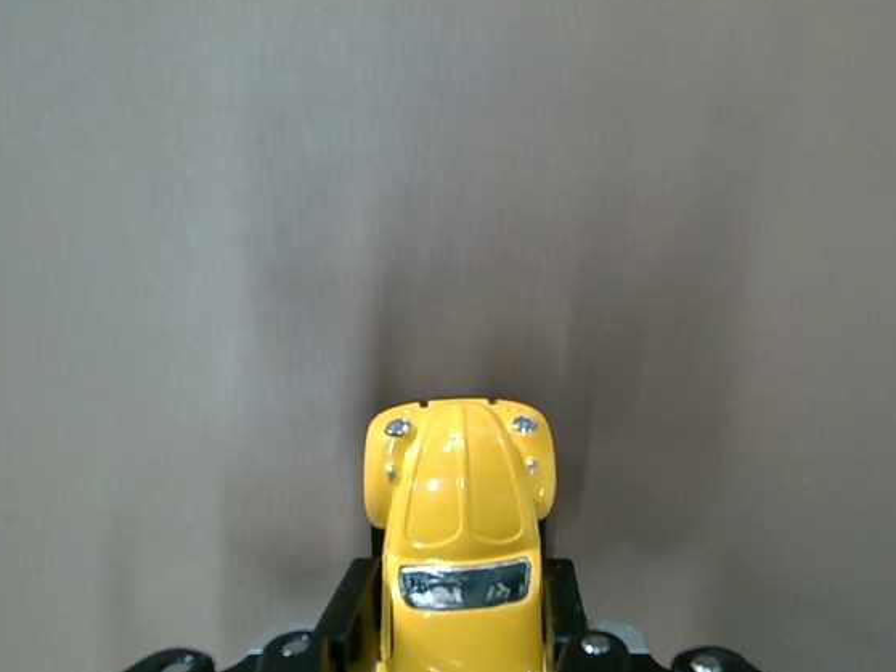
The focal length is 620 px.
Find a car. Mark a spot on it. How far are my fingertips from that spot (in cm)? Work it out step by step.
Where the fingertips would meet: at (460, 591), depth ≈ 16.4 cm
Car: at (460, 469), depth ≈ 13.4 cm
Forward = object depth − fingertip depth = 13.4 − 16.4 = -3.0 cm
Right of the fingertips ≈ 0.2 cm
Down from the fingertips ≈ -3.8 cm
Distance = √(forward² + right² + down²) = √((-3.0)² + 0.2² + (-3.8)²) = 4.8 cm
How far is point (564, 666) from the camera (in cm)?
10.8
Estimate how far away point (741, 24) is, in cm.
16.1
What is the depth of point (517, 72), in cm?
15.6
